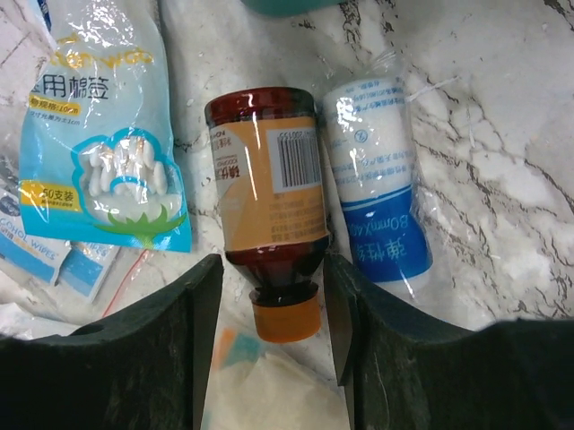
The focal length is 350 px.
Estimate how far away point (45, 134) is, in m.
0.168
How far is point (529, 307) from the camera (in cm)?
15.0
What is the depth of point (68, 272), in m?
0.198
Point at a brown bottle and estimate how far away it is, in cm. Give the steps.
Pixel: (262, 127)
Opposite edges: (256, 88), (292, 340)
Size in the image = sqrt((292 - 256)^2 + (340 - 88)^2) = 255 px
True size ≈ 9.5 cm
Distance = focal length * true size / size in the image = 350 * 9.5 / 255 = 13.0 cm
